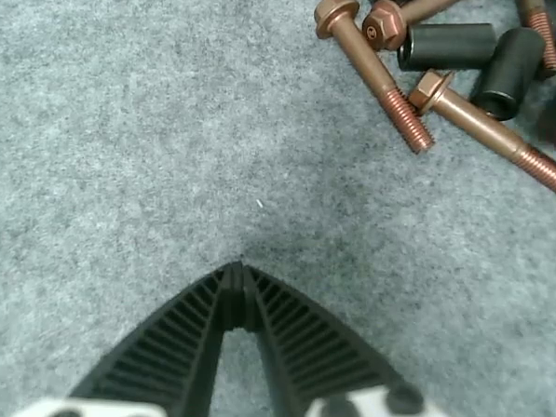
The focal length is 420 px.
How far is the point at (22, 407) from where the picture was taken? No need to be exact. -> 14 centimeters
At what distance from the camera does the point at (163, 66) appear? No need to be exact. -> 18 centimeters
What depth does the camera see the point at (478, 171) at? No need to be exact. -> 17 centimeters
Depth estimate for the point at (504, 15), please. No need to be exact. -> 19 centimeters
Tell me the distance from the camera to the point at (332, 223). No need to be exact. -> 16 centimeters
Is the point at (496, 110) less than 30 centimeters away from where the picture was taken? -> Yes
So how far away from us is the point at (532, 25) in this picture? No need to be exact. -> 18 centimeters
